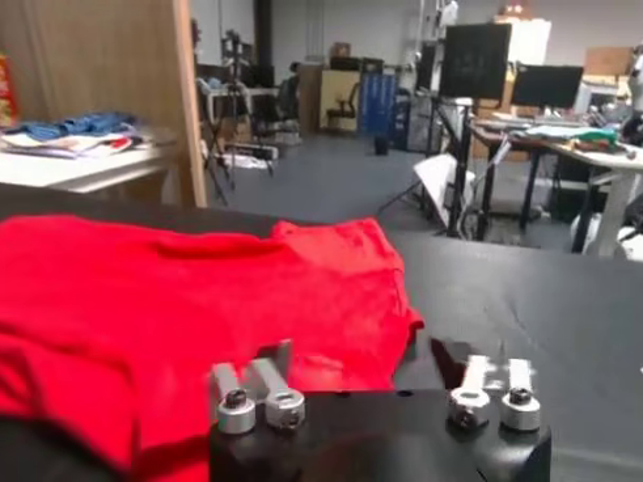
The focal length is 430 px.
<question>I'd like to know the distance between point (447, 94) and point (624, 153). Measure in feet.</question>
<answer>About 3.0 ft</answer>
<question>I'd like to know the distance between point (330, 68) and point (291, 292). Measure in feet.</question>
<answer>About 23.1 ft</answer>
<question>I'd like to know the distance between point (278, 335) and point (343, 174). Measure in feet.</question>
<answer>About 14.2 ft</answer>
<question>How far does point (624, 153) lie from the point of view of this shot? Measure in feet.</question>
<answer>About 4.5 ft</answer>
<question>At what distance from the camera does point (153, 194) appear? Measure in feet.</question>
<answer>About 4.3 ft</answer>
